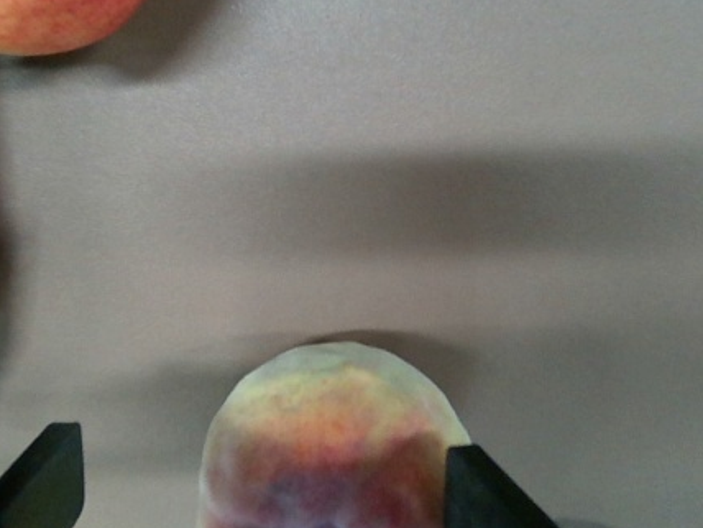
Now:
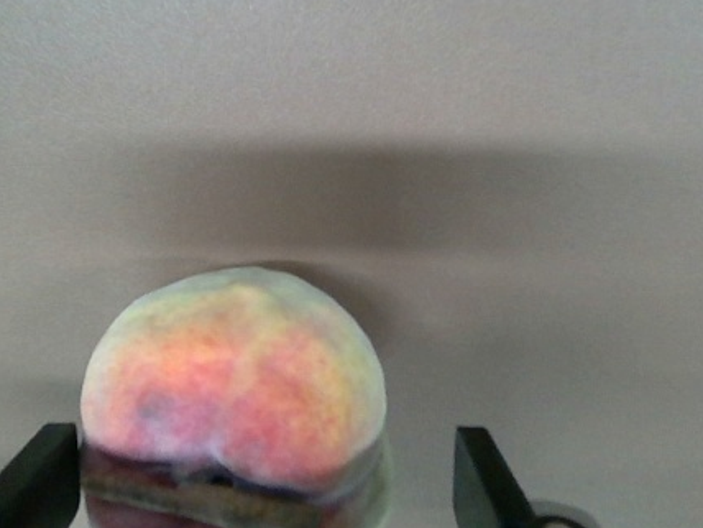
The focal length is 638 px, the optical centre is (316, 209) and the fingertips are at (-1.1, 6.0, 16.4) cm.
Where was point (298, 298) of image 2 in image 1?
[404, 380]
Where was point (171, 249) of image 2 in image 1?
[272, 325]
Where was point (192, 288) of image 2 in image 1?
[309, 369]
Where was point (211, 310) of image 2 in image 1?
[333, 393]
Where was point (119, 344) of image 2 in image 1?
[248, 423]
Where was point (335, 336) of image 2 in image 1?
[442, 418]
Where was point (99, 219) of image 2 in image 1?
[207, 304]
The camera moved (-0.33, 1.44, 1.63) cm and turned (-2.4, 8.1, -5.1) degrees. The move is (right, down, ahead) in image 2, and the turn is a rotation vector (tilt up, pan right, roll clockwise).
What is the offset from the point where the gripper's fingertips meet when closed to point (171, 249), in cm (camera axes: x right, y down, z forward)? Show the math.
Match in image 1: (272, 325)
Lens distortion: small
Without the rotation = (272, 325) rotated by (2.4, -8.1, 5.1) degrees = (171, 291)
Parallax in y = 291 - 249 = 42 px
Pixels from centre = 291 - 209 = 82 px
Depth = (focal length * move down - pixels from centre * move ahead) / parallax = (638 * 1.44 - 82 * 1.63) / 42 = (918.72 - 133.66) / 42 = 785.06 / 42 = 18.7 cm
Right of the camera = (x - centre x) * depth / focal length = (171 - 316) * 18.7 / 638 = -4.2 cm
Down from the camera = (y - centre y) * depth / focal length = (249 - 209) * 18.7 / 638 = 1.2 cm
From the fingertips = (right, down, depth) - fingertips = (-4.2, 1.2, 18.7) - (-1.1, 6.0, 16.4) = (-3.1, -4.8, 2.3) cm
If I closed now, would that point be between the fingertips? no
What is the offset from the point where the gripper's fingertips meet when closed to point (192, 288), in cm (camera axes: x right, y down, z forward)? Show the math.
Match in image 1: (309, 369)
Lens distortion: small
Without the rotation = (309, 369) rotated by (2.4, -8.1, 5.1) degrees = (206, 337)
Parallax in y = 337 - 288 = 49 px
Pixels from centre = 337 - 209 = 128 px
Depth = (focal length * move down - pixels from centre * move ahead) / parallax = (638 * 1.44 - 128 * 1.63) / 49 = (918.72 - 208.64) / 49 = 710.08 / 49 = 14.5 cm
Right of the camera = (x - centre x) * depth / focal length = (192 - 316) * 14.5 / 638 = -2.8 cm
Down from the camera = (y - centre y) * depth / focal length = (288 - 209) * 14.5 / 638 = 1.8 cm
From the fingertips = (right, down, depth) - fingertips = (-2.8, 1.8, 14.5) - (-1.1, 6.0, 16.4) = (-1.7, -4.2, -1.9) cm
If I closed now, would that point be between the fingertips? no
